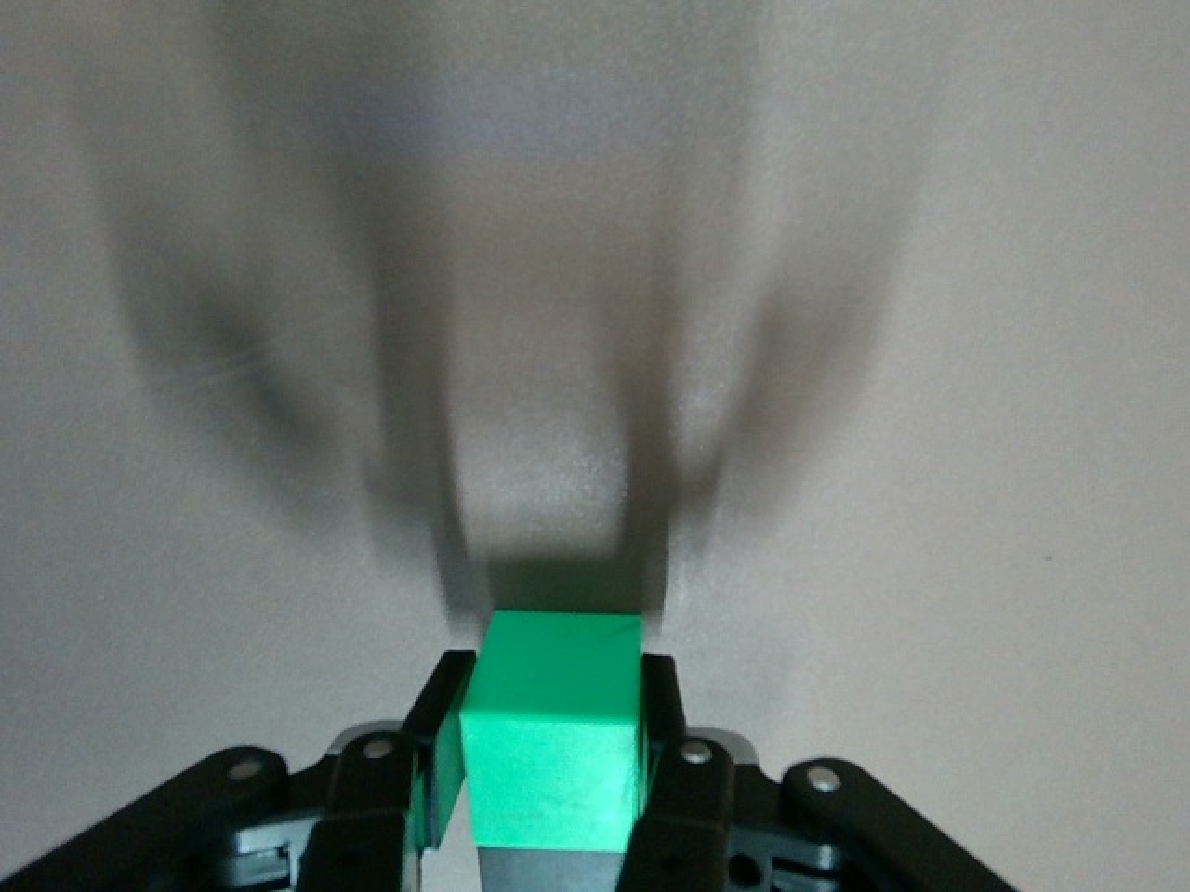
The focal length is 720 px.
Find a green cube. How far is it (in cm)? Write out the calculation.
Location: (551, 707)
Endpoints: (551, 614), (551, 848)
Size in the image = 848 - 614 = 234 px
Actual size: about 4.5 cm
Distance from the camera = focal length * actual size / size in the image = 720 * 4.5 / 234 = 13.8 cm
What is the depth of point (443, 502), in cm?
15.3
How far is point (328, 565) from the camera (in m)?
0.161
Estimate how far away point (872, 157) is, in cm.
12.2
